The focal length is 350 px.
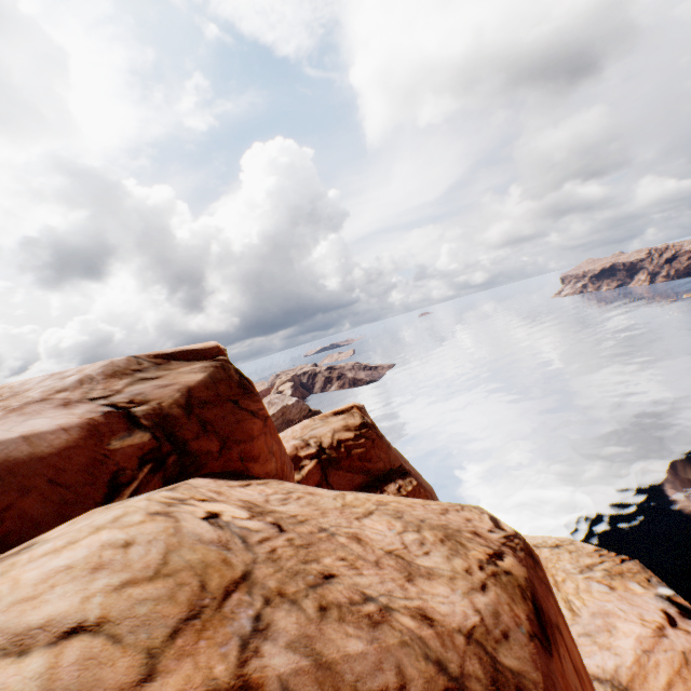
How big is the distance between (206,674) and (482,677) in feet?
9.99

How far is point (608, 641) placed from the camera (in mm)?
10672

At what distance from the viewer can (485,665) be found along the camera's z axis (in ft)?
13.2

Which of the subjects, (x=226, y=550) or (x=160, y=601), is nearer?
(x=160, y=601)

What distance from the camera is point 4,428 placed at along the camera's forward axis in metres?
7.00

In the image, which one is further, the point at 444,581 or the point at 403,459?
the point at 403,459

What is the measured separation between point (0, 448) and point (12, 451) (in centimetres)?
18

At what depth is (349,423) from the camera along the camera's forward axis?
2900cm

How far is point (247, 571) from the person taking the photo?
170 inches

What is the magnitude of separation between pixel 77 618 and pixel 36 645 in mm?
302

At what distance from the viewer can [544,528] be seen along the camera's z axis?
36.5m

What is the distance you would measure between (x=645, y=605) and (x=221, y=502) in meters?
14.6

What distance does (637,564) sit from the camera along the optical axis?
43.8 feet

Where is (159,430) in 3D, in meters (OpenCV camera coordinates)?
(-4.48, 2.04, 8.31)

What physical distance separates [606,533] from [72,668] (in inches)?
1746

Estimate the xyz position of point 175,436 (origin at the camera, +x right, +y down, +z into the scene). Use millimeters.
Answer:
(-4153, 2228, 8438)

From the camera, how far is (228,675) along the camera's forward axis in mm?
2830

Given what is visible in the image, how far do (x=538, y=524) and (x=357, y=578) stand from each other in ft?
137

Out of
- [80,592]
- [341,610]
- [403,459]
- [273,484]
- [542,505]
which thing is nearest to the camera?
[80,592]

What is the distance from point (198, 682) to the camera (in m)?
2.69

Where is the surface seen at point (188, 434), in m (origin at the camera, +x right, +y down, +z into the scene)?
(-3.99, 2.26, 8.77)

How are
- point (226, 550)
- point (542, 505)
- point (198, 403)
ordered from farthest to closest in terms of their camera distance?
point (542, 505) > point (198, 403) > point (226, 550)

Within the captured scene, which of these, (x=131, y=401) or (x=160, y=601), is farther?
(x=131, y=401)
